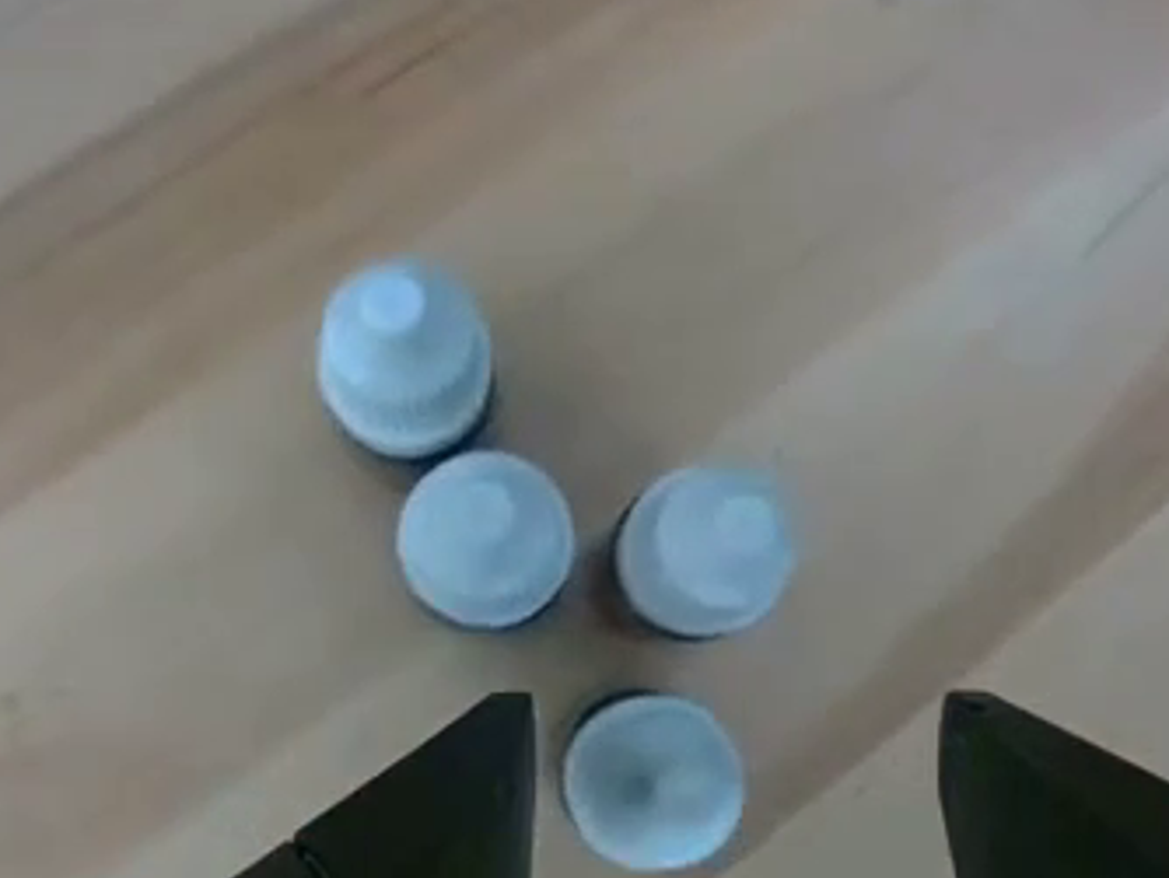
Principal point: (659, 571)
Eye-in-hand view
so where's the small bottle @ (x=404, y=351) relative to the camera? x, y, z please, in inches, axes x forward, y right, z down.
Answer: 4.1, -0.9, -0.8
